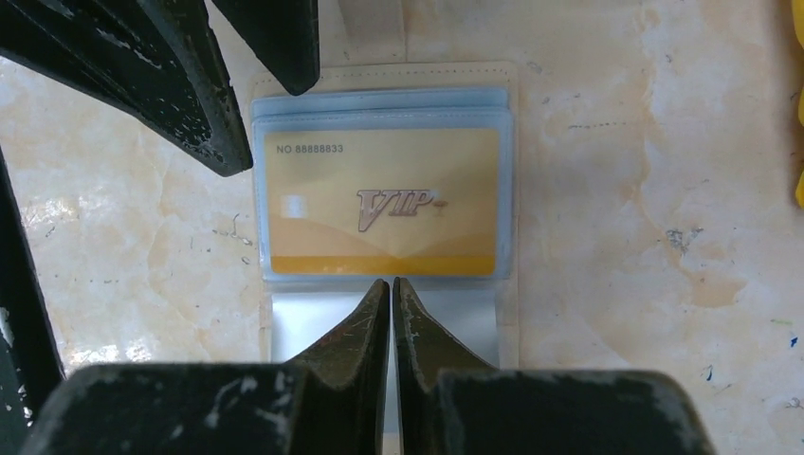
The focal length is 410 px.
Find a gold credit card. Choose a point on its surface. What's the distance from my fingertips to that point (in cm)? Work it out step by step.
Where the fingertips would meet: at (391, 287), depth ≈ 14.9 cm
Gold credit card: at (383, 193), depth ≈ 15.1 cm
Forward = object depth − fingertip depth = 15.1 − 14.9 = 0.2 cm
Right of the fingertips ≈ -0.3 cm
Down from the fingertips ≈ -3.4 cm
Distance = √(forward² + right² + down²) = √(0.2² + (-0.3)² + (-3.4)²) = 3.4 cm
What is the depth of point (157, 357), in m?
0.18
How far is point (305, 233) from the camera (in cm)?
15.6
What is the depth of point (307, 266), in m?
0.16
